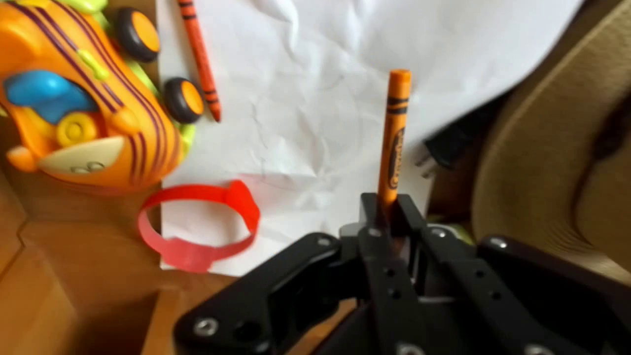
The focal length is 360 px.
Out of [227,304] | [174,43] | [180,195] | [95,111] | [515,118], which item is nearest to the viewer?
[227,304]

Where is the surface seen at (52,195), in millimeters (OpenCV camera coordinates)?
(-204, 13, 277)

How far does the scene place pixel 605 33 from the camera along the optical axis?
20.6 centimetres

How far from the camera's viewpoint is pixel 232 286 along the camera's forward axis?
0.325 ft

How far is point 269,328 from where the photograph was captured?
0.086 m

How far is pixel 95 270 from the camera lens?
33.2 centimetres

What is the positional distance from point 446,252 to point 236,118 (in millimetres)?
171

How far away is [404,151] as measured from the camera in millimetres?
267

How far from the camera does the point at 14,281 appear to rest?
0.961 ft

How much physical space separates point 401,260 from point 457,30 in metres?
0.164

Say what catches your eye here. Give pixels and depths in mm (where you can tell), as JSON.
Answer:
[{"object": "red band", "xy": [190, 254]}, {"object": "orange crayon", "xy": [394, 131], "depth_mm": 139}]

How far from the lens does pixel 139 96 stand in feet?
0.623

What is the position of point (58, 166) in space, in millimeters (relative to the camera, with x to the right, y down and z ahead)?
(-133, -6, 185)

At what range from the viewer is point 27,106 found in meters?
0.176

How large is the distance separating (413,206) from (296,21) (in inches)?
4.92

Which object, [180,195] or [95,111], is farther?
[180,195]

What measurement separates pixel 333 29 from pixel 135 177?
0.465ft

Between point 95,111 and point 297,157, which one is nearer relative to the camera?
point 95,111
